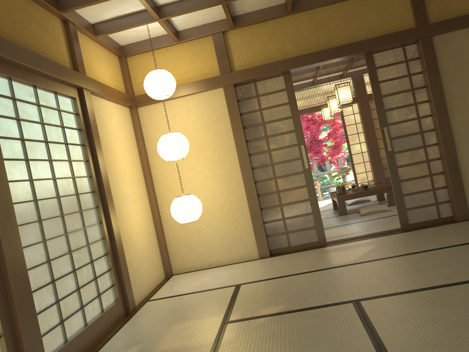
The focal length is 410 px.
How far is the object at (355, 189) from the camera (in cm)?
793.5
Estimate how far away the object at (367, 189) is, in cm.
736.7
